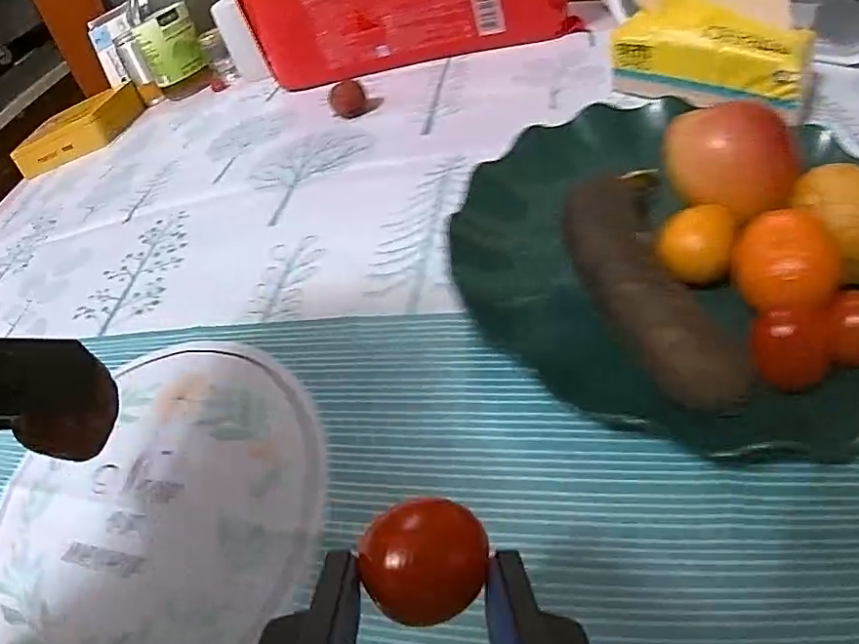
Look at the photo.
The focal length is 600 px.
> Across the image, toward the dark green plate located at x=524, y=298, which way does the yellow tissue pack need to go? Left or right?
left
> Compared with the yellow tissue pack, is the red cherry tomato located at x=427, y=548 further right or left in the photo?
left
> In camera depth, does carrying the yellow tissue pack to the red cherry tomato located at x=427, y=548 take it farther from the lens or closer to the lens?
closer
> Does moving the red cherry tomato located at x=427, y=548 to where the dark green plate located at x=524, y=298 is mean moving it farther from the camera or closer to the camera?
farther
